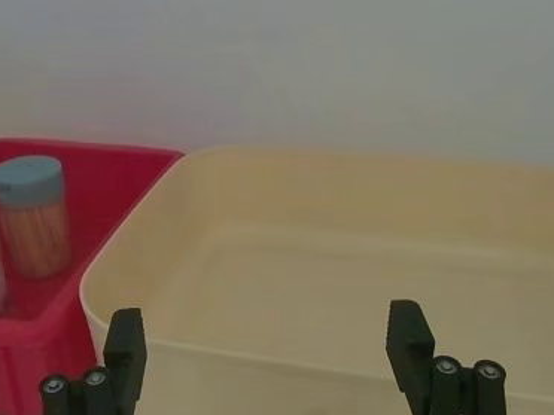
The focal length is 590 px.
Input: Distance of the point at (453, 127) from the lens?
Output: 47.6 cm.
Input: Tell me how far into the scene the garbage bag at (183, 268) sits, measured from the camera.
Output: Garbage bag not found.
